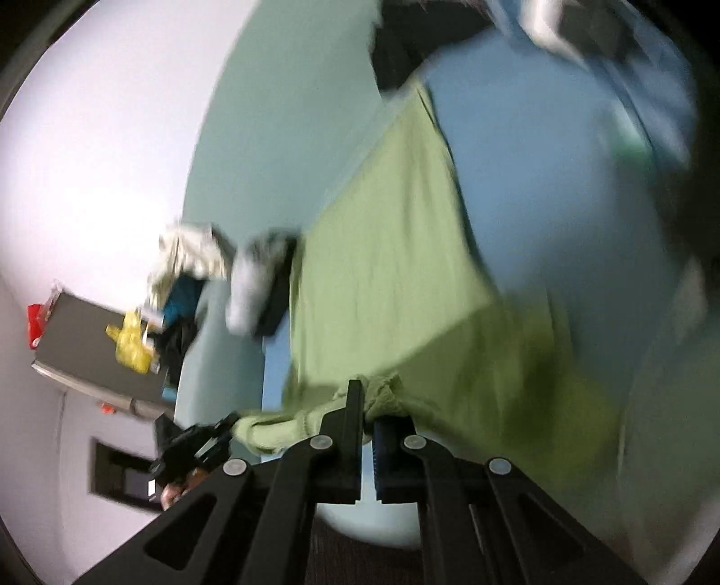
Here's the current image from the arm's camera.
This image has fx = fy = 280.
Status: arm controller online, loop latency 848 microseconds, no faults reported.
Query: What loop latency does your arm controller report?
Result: The reported loop latency is 848 microseconds.
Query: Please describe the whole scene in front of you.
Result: A light green cloth lies across a blue surface, and its near edge is gathered between my black gripper's fingers while another dark gripper is at its left end. Beyond it is a grey-green padded surface that looks like part of a sofa, with some bundled fabric on it. In the background there are pale walls and a dark surface with a yellow item and a red item on it, and parts of the view are blurred by motion.
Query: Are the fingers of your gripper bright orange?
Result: No, they are black.
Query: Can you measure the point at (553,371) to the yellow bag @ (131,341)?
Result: That's roughly 163.5 centimetres.
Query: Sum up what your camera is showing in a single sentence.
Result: My black gripper is holding the edge of a light green cloth that is spread over a blue surface, with another gripper also at the cloth on the left.
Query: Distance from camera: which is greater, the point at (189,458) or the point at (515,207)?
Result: I'd go with the point at (189,458).
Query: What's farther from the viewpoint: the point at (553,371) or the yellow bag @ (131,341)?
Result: That would be the yellow bag @ (131,341).
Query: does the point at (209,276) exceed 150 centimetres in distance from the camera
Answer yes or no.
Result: No
